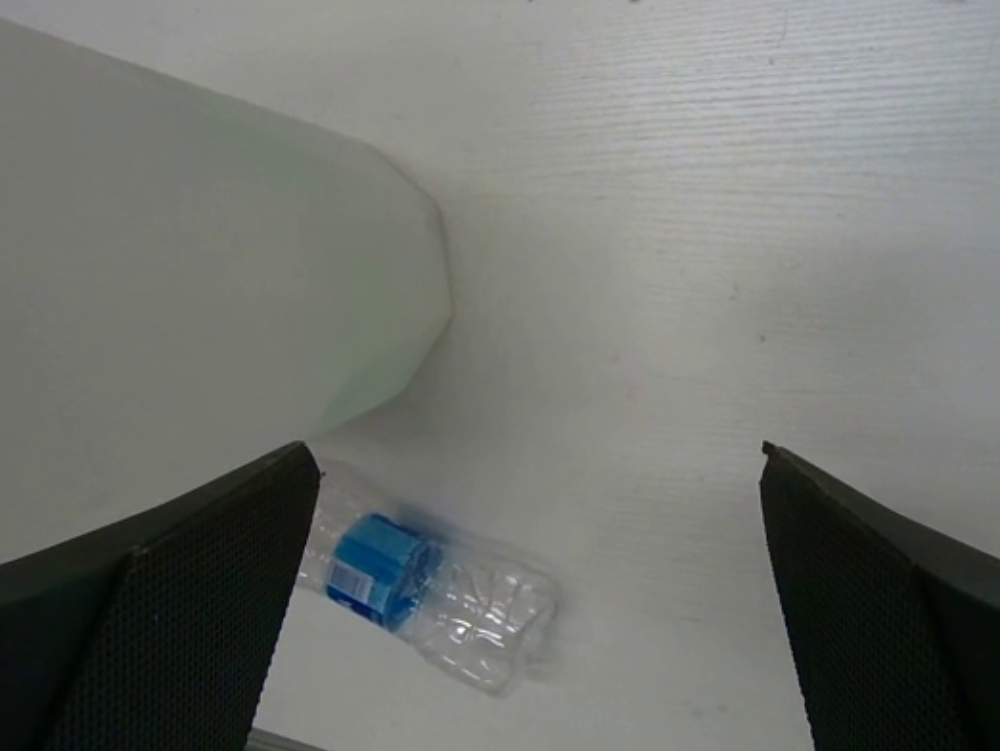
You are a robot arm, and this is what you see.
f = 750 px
The axial distance from the jaws to the bottle @ <472, 608> is 0.10 metres.
Centering the tool tip on the bottle @ <472, 608> calls for a sideways translation of 0.05 metres left.
